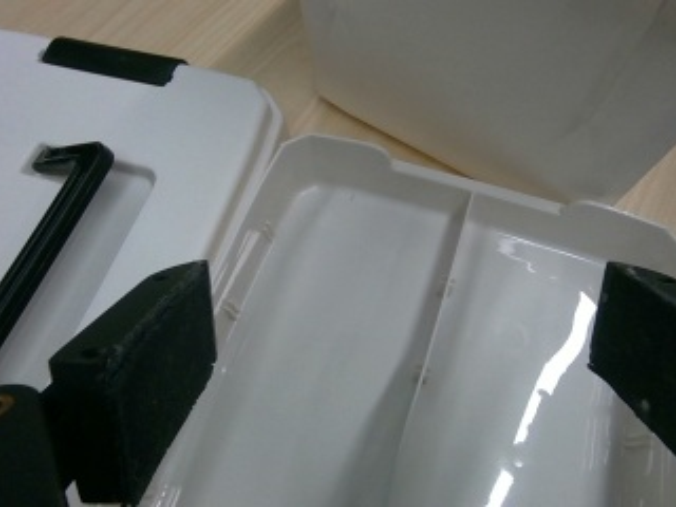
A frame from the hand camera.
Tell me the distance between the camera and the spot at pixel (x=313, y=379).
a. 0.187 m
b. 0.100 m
a
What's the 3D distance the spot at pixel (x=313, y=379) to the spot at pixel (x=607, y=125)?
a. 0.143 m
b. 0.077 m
a
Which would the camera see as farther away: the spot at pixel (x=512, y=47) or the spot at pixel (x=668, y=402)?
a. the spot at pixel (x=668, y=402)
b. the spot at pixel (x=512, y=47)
b
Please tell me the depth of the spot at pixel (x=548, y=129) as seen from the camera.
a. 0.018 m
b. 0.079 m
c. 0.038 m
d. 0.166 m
d
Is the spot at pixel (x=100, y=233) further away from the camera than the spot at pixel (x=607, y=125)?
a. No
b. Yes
b
